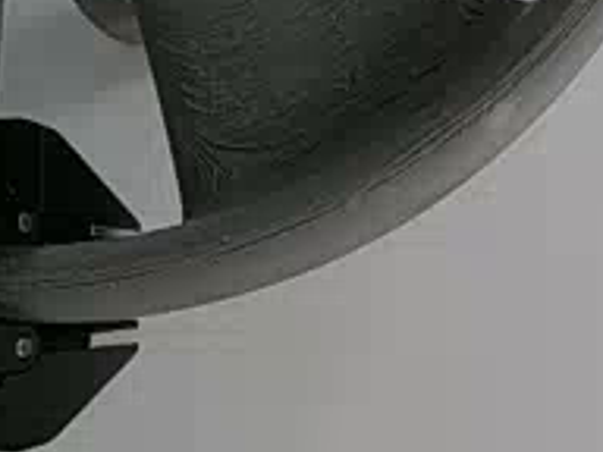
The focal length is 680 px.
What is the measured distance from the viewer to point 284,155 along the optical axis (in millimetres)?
145

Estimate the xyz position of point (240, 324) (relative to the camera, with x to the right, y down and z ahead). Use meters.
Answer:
(-0.032, 0.054, 0.372)

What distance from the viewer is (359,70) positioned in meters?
0.14

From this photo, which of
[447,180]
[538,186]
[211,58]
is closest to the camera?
[447,180]

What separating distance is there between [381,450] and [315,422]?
40 mm

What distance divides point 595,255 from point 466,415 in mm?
115

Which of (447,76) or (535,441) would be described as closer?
(447,76)

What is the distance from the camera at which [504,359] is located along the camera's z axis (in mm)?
363

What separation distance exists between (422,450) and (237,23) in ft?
0.94

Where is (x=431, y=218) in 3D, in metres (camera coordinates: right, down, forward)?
(0.071, -0.004, 0.364)

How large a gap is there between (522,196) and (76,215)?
0.904 feet

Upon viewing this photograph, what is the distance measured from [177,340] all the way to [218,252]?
26.3 cm

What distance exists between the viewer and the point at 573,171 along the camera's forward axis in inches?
14.08

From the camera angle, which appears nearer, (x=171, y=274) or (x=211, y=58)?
(x=171, y=274)

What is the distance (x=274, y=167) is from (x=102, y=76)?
0.26 metres

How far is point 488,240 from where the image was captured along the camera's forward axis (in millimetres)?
362

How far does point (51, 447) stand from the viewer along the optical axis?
379mm

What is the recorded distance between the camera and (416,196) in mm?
122

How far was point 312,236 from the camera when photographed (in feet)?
0.40

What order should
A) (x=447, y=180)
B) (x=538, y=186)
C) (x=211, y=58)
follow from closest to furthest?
(x=447, y=180) < (x=211, y=58) < (x=538, y=186)

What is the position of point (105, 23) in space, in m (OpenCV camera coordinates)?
(-0.079, -0.083, 0.304)

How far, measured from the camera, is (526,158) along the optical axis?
359 mm

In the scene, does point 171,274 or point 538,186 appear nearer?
point 171,274
